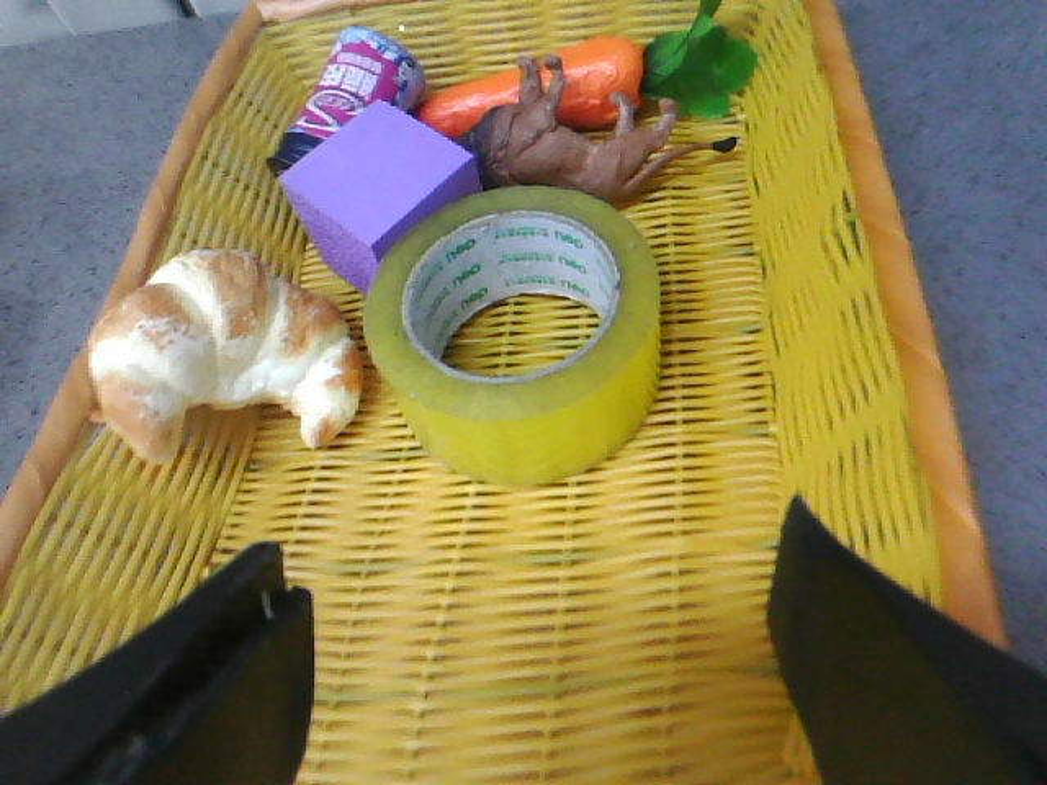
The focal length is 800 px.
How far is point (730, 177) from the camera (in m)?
0.371
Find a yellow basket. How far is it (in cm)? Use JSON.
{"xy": [851, 411], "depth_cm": 25.4}
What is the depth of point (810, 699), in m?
0.102
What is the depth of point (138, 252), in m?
0.326
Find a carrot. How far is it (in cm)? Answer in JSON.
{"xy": [573, 74], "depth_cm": 37.6}
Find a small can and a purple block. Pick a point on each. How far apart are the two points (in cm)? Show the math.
Small can: pixel (352, 90), depth: about 36.7 cm
Purple block: pixel (378, 183), depth: about 32.5 cm
Gap in the image plane: about 5.5 cm
Depth gap = 36.7 - 32.5 = 4.2 cm
Straight-line distance = sqrt(gap in the image plane^2 + depth gap^2) = sqrt(5.5^2 + 4.2^2) = 6.9 cm
